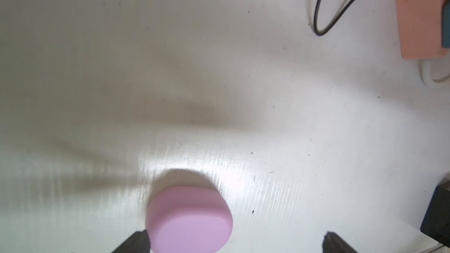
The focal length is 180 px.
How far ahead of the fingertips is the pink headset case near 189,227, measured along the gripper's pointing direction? 1.5 cm.
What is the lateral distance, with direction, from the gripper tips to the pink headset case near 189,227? 2.8 cm to the left.
